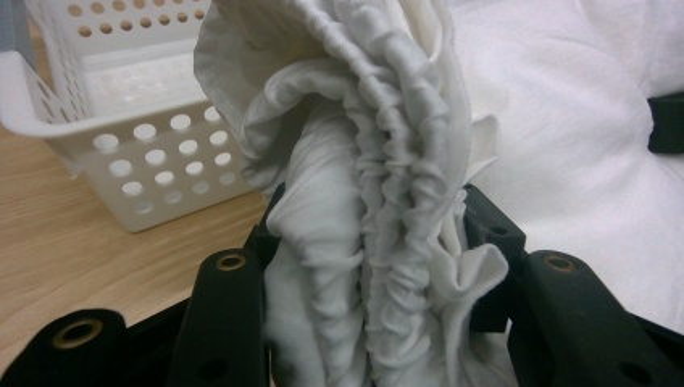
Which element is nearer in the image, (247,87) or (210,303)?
(210,303)

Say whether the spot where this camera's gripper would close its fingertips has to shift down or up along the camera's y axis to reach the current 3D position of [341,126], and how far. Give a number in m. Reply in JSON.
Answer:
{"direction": "up", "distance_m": 0.022}

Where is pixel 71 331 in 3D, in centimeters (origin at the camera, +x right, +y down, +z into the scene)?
(-4.4, 2.3, 5.6)

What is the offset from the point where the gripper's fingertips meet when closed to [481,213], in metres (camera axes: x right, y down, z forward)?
(0.023, -0.002, -0.029)

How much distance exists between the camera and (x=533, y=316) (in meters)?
0.063

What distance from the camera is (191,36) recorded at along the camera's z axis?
312 mm

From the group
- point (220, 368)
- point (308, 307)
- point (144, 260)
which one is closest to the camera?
point (220, 368)

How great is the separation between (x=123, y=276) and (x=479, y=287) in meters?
0.174

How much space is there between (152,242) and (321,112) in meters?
0.150

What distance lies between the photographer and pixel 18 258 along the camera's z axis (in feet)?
0.575

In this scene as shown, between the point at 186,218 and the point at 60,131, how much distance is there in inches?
3.30

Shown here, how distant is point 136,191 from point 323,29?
141 mm

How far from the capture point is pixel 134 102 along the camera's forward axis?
25.6 centimetres

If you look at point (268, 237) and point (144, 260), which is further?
point (144, 260)

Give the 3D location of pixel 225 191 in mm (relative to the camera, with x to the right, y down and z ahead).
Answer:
(-66, -1, 200)

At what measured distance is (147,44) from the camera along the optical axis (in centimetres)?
30.0

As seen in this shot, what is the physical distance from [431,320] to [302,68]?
0.060 meters

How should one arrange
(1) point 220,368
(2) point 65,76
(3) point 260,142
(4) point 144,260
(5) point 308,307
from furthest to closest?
(2) point 65,76 → (4) point 144,260 → (3) point 260,142 → (5) point 308,307 → (1) point 220,368

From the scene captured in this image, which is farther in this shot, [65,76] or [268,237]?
[65,76]

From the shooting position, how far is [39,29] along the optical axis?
0.215m

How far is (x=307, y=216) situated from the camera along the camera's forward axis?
0.243 ft

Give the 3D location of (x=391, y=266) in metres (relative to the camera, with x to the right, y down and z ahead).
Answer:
(0.010, 0.015, 0.069)

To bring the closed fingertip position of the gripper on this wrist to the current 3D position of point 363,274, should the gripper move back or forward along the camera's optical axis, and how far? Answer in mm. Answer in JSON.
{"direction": "back", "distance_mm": 40}

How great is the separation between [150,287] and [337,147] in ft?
0.474

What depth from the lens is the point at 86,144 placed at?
135mm

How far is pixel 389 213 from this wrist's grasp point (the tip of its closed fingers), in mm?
45

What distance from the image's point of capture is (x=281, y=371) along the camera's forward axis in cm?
6.6
